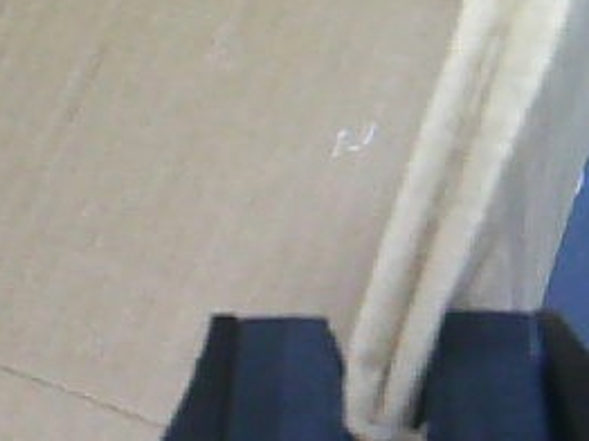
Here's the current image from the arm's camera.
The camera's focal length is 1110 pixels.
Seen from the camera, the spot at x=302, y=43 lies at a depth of 33 centimeters.
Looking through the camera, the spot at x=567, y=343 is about 10 centimeters away.
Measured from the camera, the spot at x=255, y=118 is 32 centimeters away.
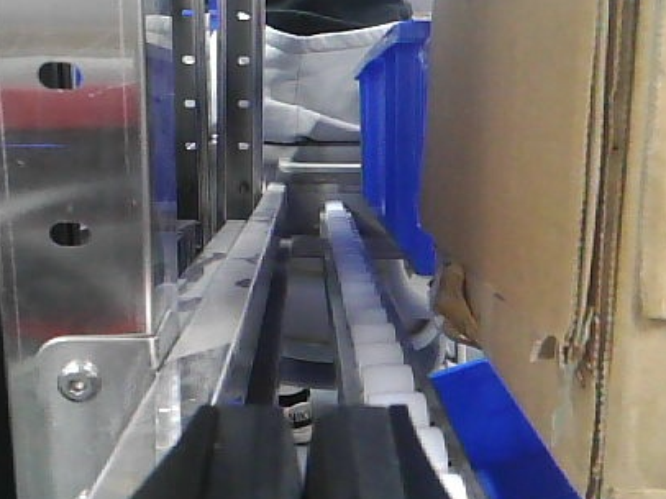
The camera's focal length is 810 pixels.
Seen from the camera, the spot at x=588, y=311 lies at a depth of 23 centimeters.
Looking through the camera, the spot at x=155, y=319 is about 26 centimeters away.
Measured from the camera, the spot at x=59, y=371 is 26 centimeters away.
